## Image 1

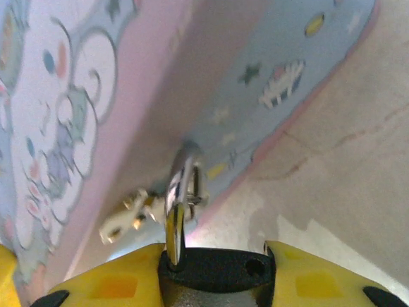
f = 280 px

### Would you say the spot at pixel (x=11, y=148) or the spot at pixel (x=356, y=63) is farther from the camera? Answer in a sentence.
The spot at pixel (x=11, y=148) sits farther back.

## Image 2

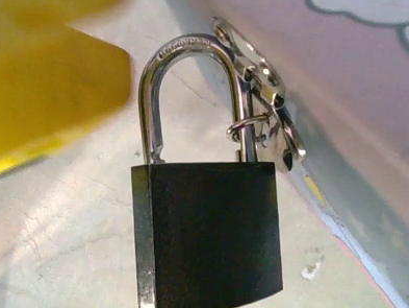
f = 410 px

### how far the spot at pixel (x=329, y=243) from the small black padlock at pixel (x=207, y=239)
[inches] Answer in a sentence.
The distance is about 3.9 inches.

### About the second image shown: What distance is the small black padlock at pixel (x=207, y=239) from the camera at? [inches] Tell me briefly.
Looks like 3.0 inches.

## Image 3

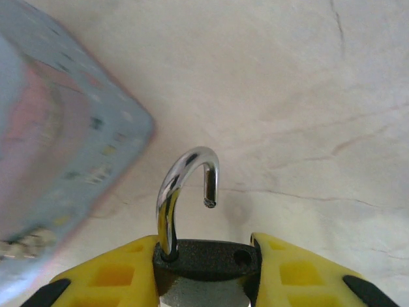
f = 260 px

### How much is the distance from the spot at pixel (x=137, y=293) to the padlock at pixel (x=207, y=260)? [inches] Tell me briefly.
Around 0.9 inches, point to point.

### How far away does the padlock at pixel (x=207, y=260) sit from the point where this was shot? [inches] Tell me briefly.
Approximately 3.0 inches.

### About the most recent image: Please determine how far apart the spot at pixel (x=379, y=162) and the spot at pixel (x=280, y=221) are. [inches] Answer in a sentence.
It's about 2.2 inches.

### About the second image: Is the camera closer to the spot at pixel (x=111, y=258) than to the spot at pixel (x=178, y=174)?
No

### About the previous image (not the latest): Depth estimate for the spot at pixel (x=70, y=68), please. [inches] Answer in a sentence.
The depth is 4.2 inches.

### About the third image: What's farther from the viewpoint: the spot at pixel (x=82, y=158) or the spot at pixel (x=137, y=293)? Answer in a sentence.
The spot at pixel (x=82, y=158) is more distant.

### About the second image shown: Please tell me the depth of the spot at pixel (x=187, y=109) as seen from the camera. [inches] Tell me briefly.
Maybe 9.6 inches.

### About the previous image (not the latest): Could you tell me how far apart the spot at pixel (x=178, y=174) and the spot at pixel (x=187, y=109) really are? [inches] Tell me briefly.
roughly 6.7 inches

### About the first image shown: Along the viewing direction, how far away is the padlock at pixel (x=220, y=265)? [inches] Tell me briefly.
About 3.1 inches from the camera.

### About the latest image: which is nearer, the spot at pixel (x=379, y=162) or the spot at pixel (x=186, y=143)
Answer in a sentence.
The closer one is the spot at pixel (x=379, y=162).

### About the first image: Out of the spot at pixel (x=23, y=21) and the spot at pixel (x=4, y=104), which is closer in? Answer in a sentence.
The spot at pixel (x=23, y=21) is closest.

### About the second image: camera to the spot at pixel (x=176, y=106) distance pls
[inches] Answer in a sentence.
I'd say 9.9 inches.

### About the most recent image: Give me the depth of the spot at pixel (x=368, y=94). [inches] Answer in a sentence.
The depth is 4.8 inches.

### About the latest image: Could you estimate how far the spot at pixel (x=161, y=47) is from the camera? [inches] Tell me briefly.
Approximately 6.1 inches.

